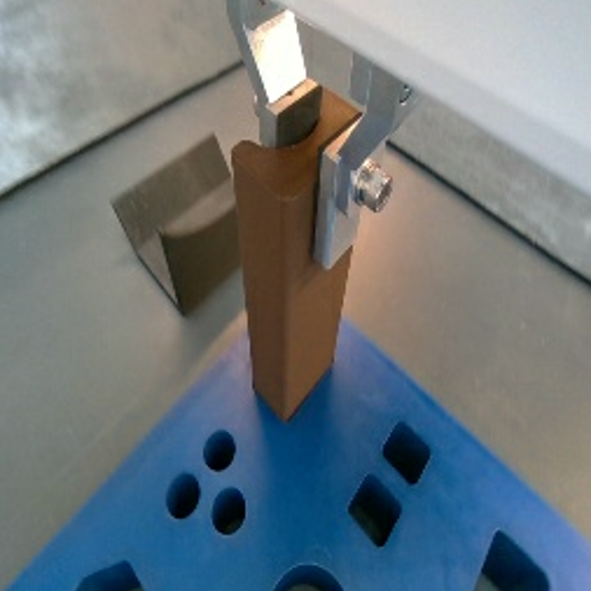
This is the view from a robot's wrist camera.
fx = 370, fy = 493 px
The image puts point <421, 52> at a depth of 7.0 centimetres.
The image puts point <227, 279> at a depth of 33.6 centimetres.
The image puts point <40, 337> at a depth of 30.1 centimetres.
The image puts point <267, 393> at a depth of 21.5 centimetres.
The image puts point <445, 52> at a depth of 6.8 centimetres.
The image puts point <442, 473> at a depth of 20.8 centimetres.
The segment joining point <40, 337> and point <267, 393> has a length of 21.7 centimetres.
In camera coordinates, point <416, 17> has a depth of 6.9 centimetres.
